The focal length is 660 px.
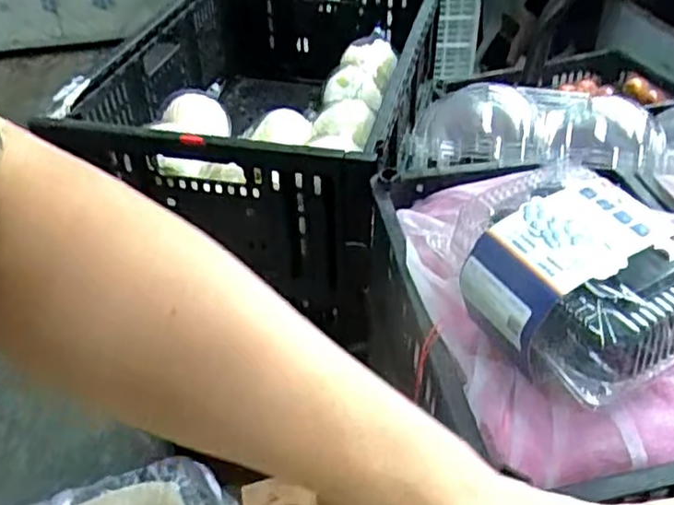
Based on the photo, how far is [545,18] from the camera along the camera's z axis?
2.864 feet

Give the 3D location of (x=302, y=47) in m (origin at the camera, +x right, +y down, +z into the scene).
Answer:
(-0.064, -0.386, 1.244)

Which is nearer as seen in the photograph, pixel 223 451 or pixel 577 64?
pixel 223 451

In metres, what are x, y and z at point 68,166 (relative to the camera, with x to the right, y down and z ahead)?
(-0.103, -0.033, 0.258)

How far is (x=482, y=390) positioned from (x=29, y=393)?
1214 mm

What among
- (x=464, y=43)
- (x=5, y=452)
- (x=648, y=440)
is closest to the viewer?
(x=648, y=440)

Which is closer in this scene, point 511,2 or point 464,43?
point 464,43

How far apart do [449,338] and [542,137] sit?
172 mm

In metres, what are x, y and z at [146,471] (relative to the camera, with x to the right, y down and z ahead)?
(-0.266, 0.305, 0.931)

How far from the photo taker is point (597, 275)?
39.1 cm

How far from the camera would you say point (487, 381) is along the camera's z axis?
1.462 ft

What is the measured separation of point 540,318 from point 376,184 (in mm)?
269

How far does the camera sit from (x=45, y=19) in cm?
243.8

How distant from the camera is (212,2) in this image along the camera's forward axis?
48.57 inches

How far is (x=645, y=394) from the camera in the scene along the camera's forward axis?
0.43 metres

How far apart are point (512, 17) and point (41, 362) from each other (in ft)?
7.24

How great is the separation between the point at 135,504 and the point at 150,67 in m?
0.63

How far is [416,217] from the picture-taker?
0.60 m

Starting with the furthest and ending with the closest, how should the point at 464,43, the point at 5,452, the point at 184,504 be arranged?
the point at 464,43 → the point at 5,452 → the point at 184,504

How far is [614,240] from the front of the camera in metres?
0.41

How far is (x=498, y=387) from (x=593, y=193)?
0.483 ft

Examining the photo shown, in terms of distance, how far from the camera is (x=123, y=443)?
4.258ft

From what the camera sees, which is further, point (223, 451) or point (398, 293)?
point (398, 293)
